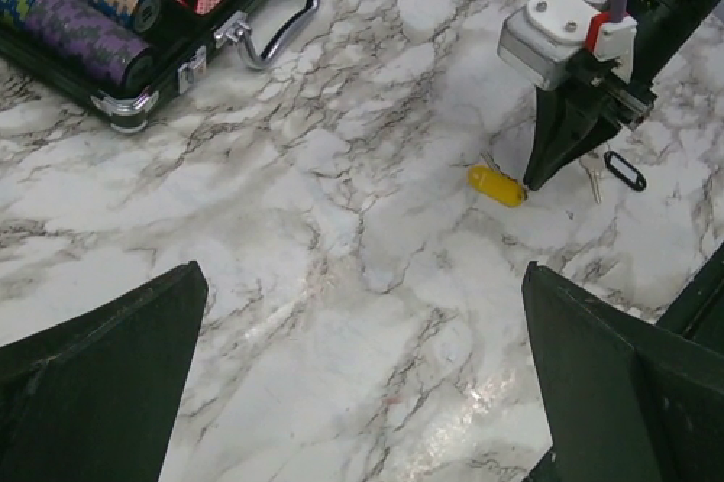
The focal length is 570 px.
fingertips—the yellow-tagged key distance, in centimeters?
Distance is 31.2 centimetres.
